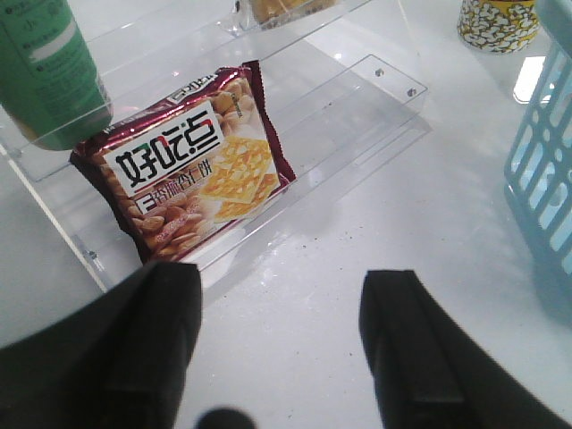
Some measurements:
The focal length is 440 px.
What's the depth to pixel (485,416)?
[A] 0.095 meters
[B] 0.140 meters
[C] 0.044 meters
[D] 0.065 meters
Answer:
[D]
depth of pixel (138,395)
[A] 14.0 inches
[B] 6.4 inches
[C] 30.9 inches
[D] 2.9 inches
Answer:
[D]
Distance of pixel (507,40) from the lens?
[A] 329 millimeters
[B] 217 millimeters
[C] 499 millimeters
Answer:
[C]
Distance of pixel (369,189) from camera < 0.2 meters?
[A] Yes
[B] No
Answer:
[B]
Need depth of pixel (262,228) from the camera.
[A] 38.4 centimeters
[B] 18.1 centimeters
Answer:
[A]
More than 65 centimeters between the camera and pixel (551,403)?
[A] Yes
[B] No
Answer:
[B]
